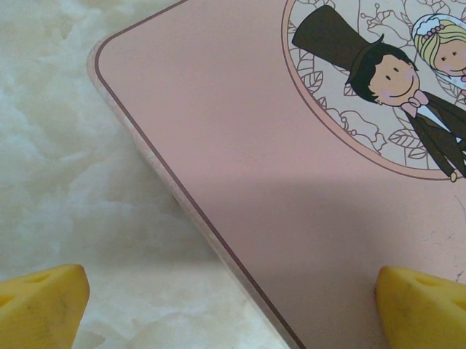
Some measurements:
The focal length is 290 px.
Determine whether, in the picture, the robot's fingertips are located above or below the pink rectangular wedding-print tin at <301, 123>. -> below
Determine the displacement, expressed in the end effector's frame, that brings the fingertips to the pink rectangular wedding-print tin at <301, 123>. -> 2.9 cm right / 4.0 cm up / 4.6 cm forward
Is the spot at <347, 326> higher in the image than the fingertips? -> no
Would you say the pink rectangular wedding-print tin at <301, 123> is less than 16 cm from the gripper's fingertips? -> yes
